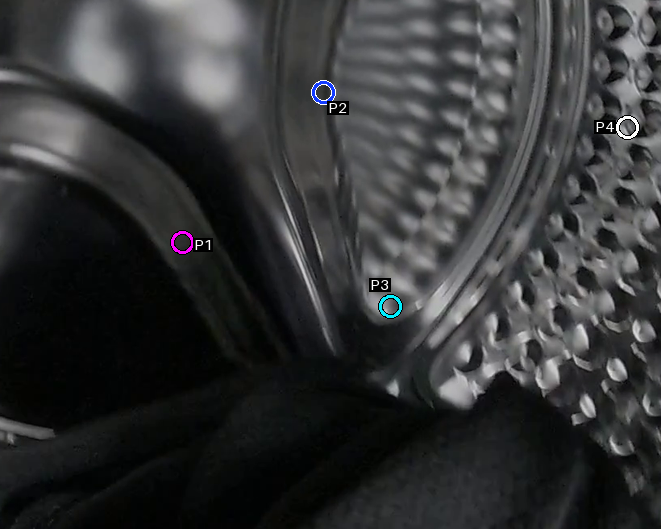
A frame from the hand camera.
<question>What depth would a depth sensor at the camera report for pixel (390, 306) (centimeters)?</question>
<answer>27.9 centimetres</answer>
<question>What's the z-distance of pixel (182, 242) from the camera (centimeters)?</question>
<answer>18.9 centimetres</answer>
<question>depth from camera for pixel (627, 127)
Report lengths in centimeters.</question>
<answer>23.4 centimetres</answer>
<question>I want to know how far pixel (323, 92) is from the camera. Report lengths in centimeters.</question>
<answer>18.6 centimetres</answer>
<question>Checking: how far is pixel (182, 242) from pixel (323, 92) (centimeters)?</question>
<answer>9.4 centimetres</answer>
